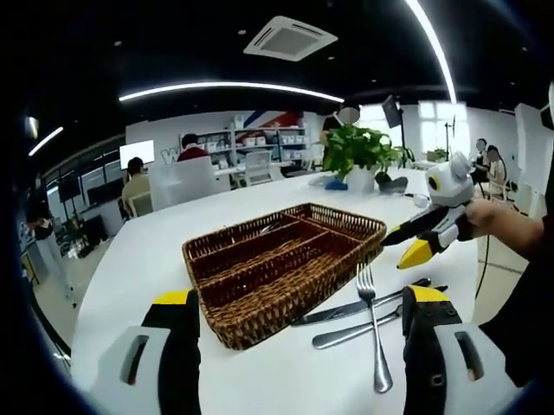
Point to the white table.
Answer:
(286, 380)

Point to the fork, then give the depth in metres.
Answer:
(374, 324), 0.177 metres

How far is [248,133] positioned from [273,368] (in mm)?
4823

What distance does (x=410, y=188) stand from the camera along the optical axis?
79.4 cm

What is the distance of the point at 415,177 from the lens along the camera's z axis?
1.091m

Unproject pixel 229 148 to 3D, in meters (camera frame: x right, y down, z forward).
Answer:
(-1.602, -1.597, 4.130)

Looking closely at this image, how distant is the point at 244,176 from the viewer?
8.710 feet

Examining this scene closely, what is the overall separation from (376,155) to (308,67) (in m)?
3.185

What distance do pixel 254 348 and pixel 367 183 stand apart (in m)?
0.754

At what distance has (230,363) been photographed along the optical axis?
143 mm

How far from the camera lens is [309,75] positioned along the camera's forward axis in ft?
9.844

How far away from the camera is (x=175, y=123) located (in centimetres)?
340.4

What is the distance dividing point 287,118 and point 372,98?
2.499 metres

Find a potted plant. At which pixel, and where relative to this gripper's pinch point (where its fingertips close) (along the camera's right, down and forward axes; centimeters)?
(359,156), offset (26.6, -28.0, 56.0)

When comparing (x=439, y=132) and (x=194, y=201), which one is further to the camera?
(x=439, y=132)

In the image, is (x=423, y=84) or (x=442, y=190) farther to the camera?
(x=423, y=84)

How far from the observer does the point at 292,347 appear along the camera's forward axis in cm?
16.7

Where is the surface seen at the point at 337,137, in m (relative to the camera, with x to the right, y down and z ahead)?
(0.176, -0.310, 0.699)

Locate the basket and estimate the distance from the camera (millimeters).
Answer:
(277, 264), 276 millimeters

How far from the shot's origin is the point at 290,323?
19.9 centimetres
